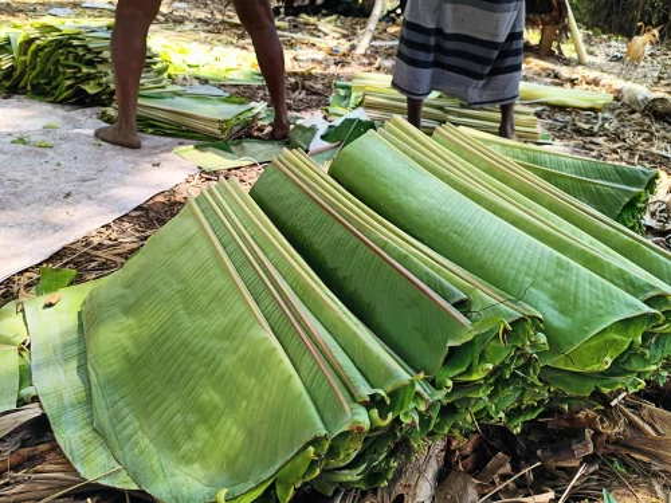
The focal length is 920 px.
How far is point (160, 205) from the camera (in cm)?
245.9
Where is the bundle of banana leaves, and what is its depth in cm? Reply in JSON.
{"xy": [431, 113], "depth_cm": 314.6}
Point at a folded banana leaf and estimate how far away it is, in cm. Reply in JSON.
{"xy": [507, 251], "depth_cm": 169.4}
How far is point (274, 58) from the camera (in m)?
2.908
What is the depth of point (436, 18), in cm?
280.3
